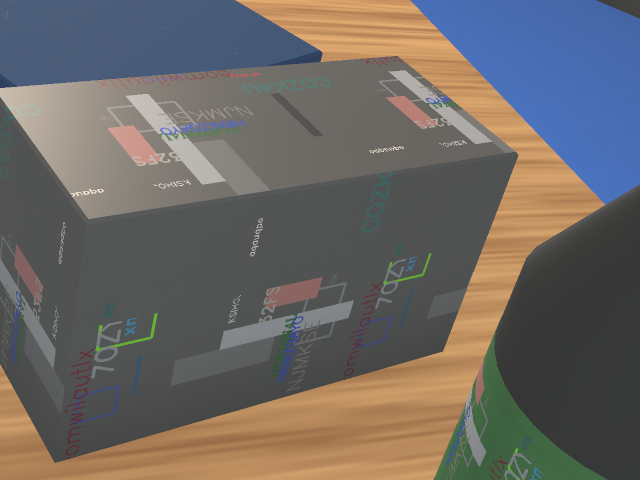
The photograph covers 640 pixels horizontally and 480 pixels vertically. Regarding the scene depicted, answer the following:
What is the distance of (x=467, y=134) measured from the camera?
31.7 cm

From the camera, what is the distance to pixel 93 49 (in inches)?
14.51

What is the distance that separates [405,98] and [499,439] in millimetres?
146

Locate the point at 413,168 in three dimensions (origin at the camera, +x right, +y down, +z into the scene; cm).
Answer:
(2.5, -1.9, 29.3)

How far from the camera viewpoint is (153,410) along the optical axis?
292mm

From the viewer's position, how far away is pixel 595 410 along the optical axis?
185 millimetres

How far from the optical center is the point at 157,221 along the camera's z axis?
251 millimetres

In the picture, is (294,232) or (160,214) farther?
(294,232)

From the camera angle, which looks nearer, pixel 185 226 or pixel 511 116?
pixel 185 226

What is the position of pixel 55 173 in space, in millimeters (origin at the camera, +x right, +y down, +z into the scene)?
(-61, -15, 252)

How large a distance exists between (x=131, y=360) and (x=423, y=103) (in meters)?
0.118

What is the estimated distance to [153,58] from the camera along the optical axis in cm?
37.3

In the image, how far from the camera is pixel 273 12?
21.82 inches

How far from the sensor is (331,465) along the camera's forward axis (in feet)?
1.001

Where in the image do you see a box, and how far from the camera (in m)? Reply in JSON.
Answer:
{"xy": [230, 238], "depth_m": 0.268}

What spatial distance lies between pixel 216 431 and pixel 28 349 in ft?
0.188

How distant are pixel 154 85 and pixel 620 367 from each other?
0.533 ft

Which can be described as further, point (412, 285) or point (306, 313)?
point (412, 285)
